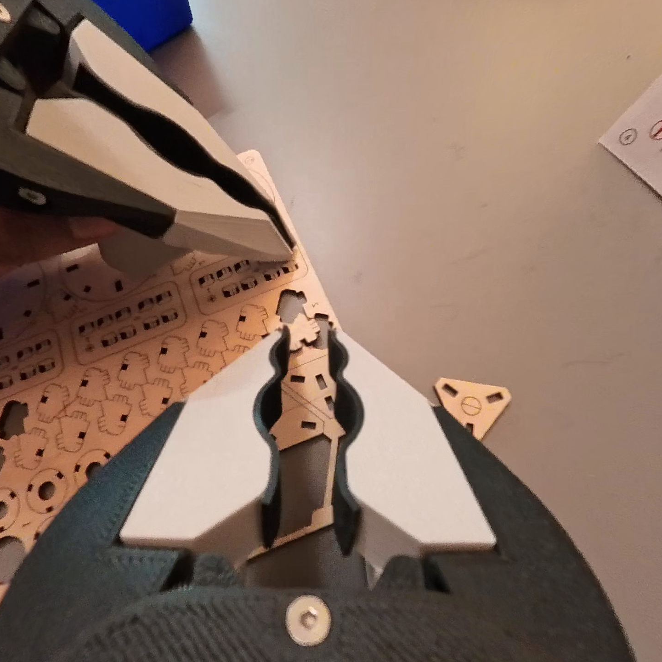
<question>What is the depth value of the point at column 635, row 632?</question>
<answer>12.2 cm</answer>
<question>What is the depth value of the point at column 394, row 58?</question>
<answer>23.0 cm</answer>
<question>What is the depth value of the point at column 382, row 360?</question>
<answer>16.3 cm</answer>
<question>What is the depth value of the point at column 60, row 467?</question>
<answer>14.6 cm</answer>
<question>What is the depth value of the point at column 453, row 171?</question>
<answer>19.9 cm</answer>
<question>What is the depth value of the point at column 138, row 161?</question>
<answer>11.8 cm</answer>
